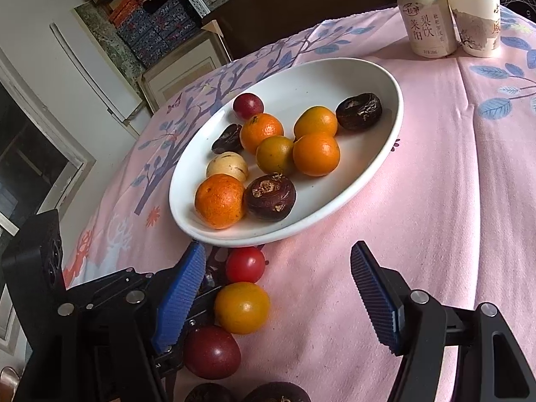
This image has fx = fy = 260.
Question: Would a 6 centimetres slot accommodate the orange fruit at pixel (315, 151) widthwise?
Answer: yep

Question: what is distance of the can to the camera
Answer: 20.0 centimetres

